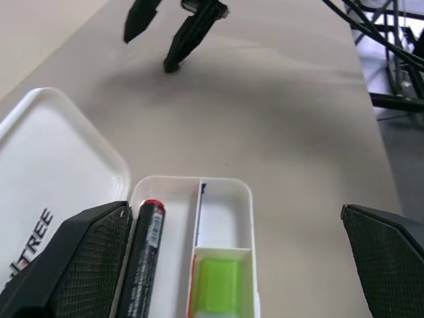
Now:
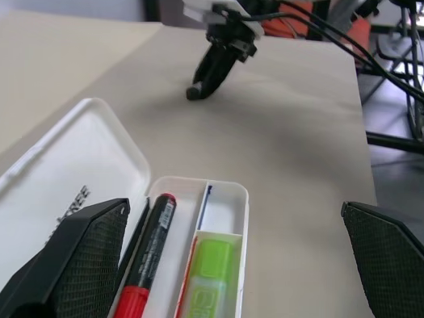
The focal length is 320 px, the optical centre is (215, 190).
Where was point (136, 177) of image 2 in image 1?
[112, 183]
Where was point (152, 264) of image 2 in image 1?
[144, 300]
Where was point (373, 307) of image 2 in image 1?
on the gripper
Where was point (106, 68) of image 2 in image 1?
[62, 39]
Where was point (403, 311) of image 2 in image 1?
on the gripper
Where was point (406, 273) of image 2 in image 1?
on the gripper
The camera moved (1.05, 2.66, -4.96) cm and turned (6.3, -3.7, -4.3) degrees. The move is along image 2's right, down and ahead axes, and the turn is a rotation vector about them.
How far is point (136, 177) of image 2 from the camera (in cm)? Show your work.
In image 1: (112, 183)
Lens distortion: small
Without the rotation = (112, 183) rotated by (-6.3, 3.7, 4.3) degrees = (134, 211)
Parallax in y = 211 − 177 = 34 px
Pixels from centre = 211 − 190 = 21 px
Depth = (focal length × move down − pixels from centre × move ahead) ÷ parallax = (320 × 2.66 − 21 × (-4.96)) ÷ 34 = (851.2 − (-104.16)) ÷ 34 = 955.36 ÷ 34 = 28.1 cm
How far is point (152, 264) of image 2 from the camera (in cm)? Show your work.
In image 1: (144, 300)
Lens distortion: small
Without the rotation = (144, 300) rotated by (-6.3, 3.7, 4.3) degrees = (153, 334)
Parallax in y = 334 − 264 = 70 px
Pixels from centre = 334 − 190 = 144 px
Depth = (focal length × move down − pixels from centre × move ahead) ÷ parallax = (320 × 2.66 − 144 × (-4.96)) ÷ 70 = (851.2 − (-714.24)) ÷ 70 = 1565.44 ÷ 70 = 22.4 cm
